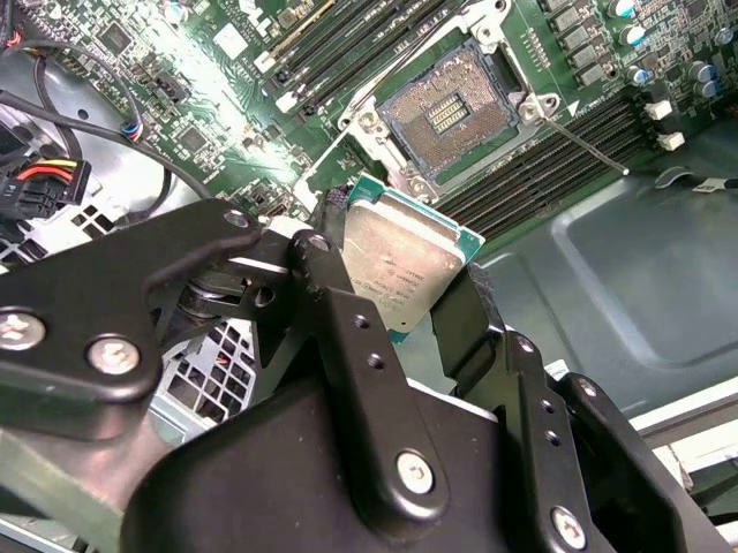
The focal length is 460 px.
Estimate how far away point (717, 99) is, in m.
0.24
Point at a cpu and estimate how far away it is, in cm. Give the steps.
Position in the image: (398, 260)
Edge pixels: (344, 209), (443, 292)
Apparent span = √((443 − 344)² + (292 − 209)²) = 129 px
True span ≈ 4.5 cm
Depth = focal length × true span ÷ apparent span = 460 × 4.5 ÷ 129 = 16.0 cm
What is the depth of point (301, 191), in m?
0.27
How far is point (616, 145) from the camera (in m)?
0.25
